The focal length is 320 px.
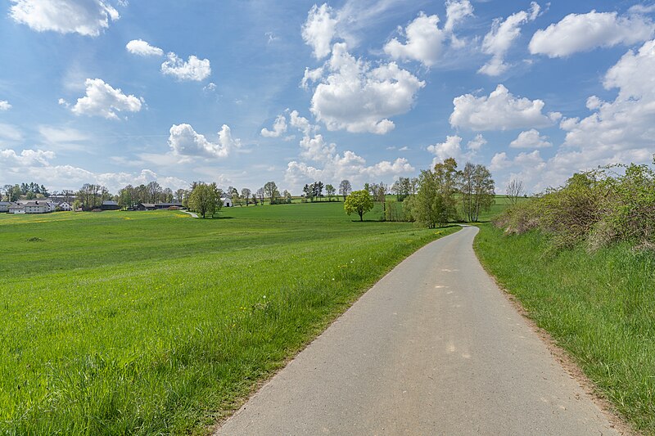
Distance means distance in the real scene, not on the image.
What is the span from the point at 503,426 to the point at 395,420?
107cm

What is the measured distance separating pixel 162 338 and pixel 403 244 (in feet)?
57.7

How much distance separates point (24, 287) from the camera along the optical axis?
11.9m

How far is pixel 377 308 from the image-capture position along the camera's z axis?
7.60 meters

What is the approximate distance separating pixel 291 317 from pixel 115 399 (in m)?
3.54

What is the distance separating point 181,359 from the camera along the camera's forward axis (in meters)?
4.49

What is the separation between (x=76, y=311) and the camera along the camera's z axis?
24.1 ft

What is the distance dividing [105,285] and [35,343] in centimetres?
611

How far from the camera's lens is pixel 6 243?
3666 cm

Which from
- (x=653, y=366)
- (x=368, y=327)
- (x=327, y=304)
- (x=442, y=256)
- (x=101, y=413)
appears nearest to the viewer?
(x=101, y=413)

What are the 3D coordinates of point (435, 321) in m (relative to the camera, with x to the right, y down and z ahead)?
(2.25, 2.14, 6.65)

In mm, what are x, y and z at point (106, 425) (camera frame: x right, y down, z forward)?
(-2126, 1996, 3072)

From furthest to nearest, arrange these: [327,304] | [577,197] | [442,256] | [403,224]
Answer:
1. [403,224]
2. [442,256]
3. [577,197]
4. [327,304]

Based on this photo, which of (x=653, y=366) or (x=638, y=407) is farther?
(x=653, y=366)

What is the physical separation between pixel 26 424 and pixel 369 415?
326 centimetres

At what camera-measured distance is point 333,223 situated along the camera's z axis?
73.8 metres

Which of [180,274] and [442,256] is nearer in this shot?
[180,274]

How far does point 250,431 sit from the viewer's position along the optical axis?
3.19 meters

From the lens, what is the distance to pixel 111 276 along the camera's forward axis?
13.7 metres

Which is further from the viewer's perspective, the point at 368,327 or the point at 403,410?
the point at 368,327

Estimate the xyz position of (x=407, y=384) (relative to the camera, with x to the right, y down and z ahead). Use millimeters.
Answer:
(1014, 2111, 4066)

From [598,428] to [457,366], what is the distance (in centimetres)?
161

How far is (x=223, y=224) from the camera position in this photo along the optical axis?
69.6 m
